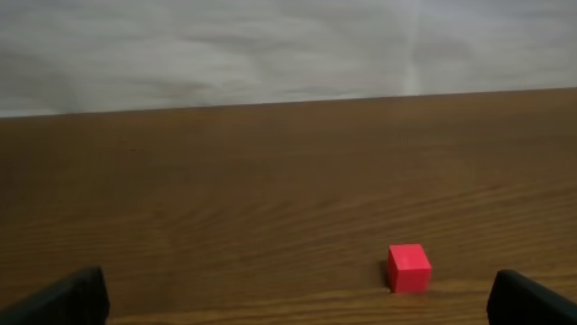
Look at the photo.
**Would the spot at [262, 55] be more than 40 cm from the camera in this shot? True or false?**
True.

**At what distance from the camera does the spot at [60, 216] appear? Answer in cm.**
About 41.2 cm.

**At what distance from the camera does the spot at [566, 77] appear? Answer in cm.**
Maybe 68.5 cm.

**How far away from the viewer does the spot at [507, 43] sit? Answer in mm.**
The depth is 639 mm.

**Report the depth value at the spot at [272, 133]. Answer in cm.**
Looks like 56.1 cm.

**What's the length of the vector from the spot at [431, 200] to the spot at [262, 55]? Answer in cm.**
Roughly 34.1 cm in a straight line.

